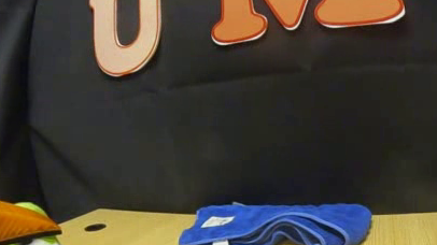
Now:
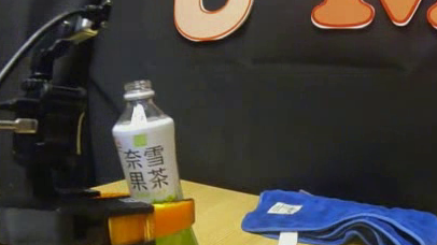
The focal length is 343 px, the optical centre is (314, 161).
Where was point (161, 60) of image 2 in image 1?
[89, 99]
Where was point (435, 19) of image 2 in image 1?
[323, 17]
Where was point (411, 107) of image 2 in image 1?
[315, 106]
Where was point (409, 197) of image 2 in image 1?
[336, 192]
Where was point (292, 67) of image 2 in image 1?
[201, 86]
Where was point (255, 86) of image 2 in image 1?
[173, 109]
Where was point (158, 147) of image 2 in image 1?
moved
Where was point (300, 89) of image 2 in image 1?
[213, 106]
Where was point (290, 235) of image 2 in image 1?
out of view
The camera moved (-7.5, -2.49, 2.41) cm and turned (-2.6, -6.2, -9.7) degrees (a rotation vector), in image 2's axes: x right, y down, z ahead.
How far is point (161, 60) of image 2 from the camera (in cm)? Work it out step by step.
Match in image 1: (89, 99)
Lens distortion: too large to triangulate
Depth by eye ≈ 73.3 cm
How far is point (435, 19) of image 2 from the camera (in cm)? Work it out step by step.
Match in image 1: (323, 17)
Lens distortion: too large to triangulate
Depth by eye ≈ 46.9 cm
